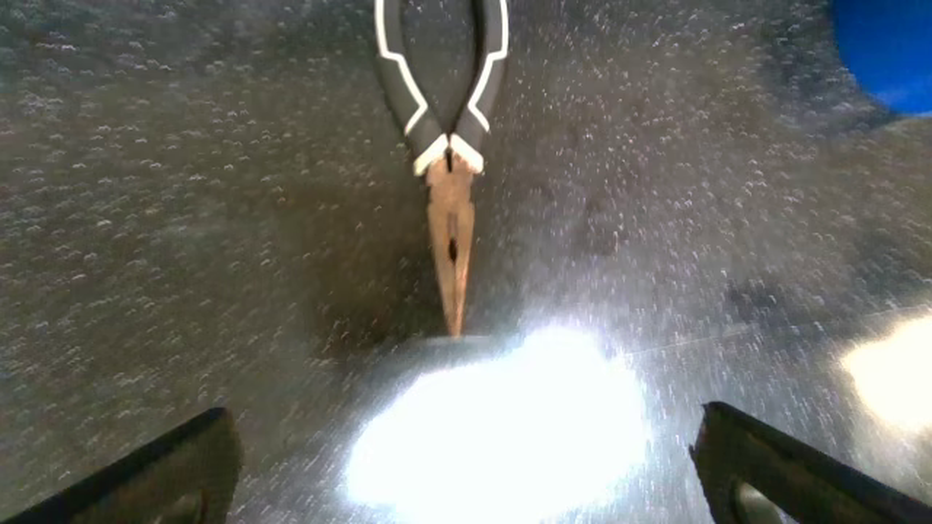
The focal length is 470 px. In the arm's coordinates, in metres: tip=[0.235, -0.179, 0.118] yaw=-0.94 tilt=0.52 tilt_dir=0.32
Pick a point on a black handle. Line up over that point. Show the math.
Black handle: at (412, 111)
Where the gripper would land: (428, 354)
Gap right in the picture ≈ -0.010 m
Gap up in the picture ≈ 0.099 m
Picture right, in the arm's axes = (cos(yaw), sin(yaw)) = (cos(-0.94), sin(-0.94)) = (0.590, -0.808)
Picture up, in the arm's axes = (-sin(yaw), cos(yaw)) = (0.808, 0.590)
Move = gap right * picture right + gap up * picture up = -0.010 * (0.590, -0.808) + 0.099 * (0.808, 0.590) = (0.074, 0.066) m
Goal = tip + move = (0.235, -0.179) + (0.074, 0.066) = (0.309, -0.113) m
Length of the move = sqrt(0.074^2 + 0.066^2) = 0.099 m
Lined up to begin with (within 0.02 m)? 0.099 >= 0.02, so no
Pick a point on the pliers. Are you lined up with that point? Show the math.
Pliers: at (447, 157)
Where the gripper would land: (428, 354)
Gap right in the picture ≈ 0.005 m
Gap up in the picture ≈ 0.082 m
Picture right, in the arm's axes = (cos(yaw), sin(yaw)) = (cos(-0.94), sin(-0.94)) = (0.590, -0.808)
Picture up, in the arm's axes = (-sin(yaw), cos(yaw)) = (0.808, 0.590)
Move = gap right * picture right + gap up * picture up = 0.005 * (0.590, -0.808) + 0.082 * (0.808, 0.590) = (0.069, 0.044) m
Goal = tip + move = (0.235, -0.179) + (0.069, 0.044) = (0.304, -0.135) m
Length of the move = sqrt(0.069^2 + 0.044^2) = 0.082 m
Lined up (within 0.02 m)? 0.082 >= 0.02, so no
